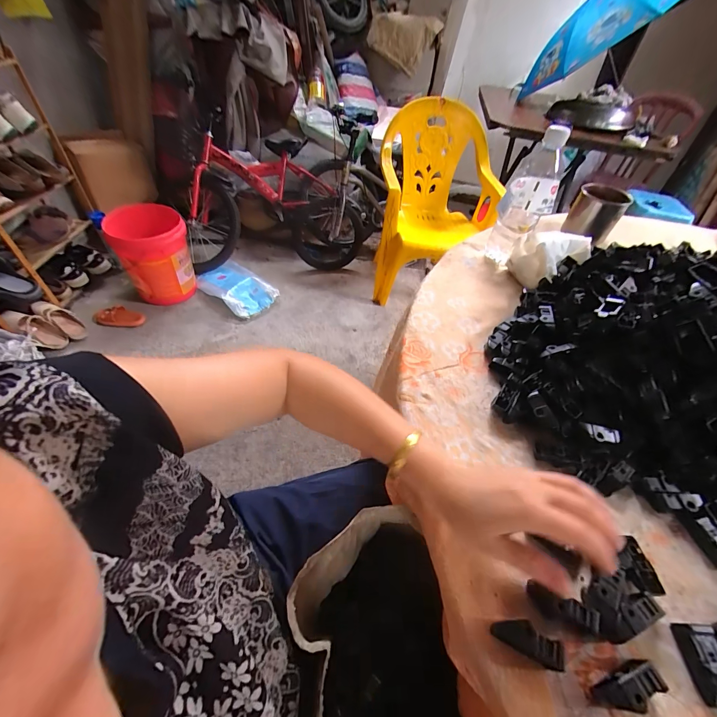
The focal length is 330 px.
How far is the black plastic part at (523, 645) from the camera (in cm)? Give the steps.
Edge pixels: (491, 624), (564, 671)
Real size ≈ 6.7 cm
Size in pixels = sqrt((564 - 491)^2 + (671 - 624)^2) = 87 px
Depth = focal length * real size / size in pixels = 330 * 6.7 / 87 = 25.4 cm
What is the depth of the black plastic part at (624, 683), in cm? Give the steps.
Edge pixels: (594, 704), (649, 661)
Real size ≈ 5.1 cm
Size in pixels = sqrt((649 - 594)^2 + (704 - 661)^2) = 70 px
Depth = focal length * real size / size in pixels = 330 * 5.1 / 70 = 24.0 cm
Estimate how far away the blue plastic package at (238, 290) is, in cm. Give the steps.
Edge pixels: (212, 271), (267, 310)
Real size ≈ 33.9 cm
Size in pixels = sqrt((267 - 212)^2 + (310 - 271)^2) = 67 px
Depth = focal length * real size / size in pixels = 330 * 33.9 / 67 = 167.0 cm
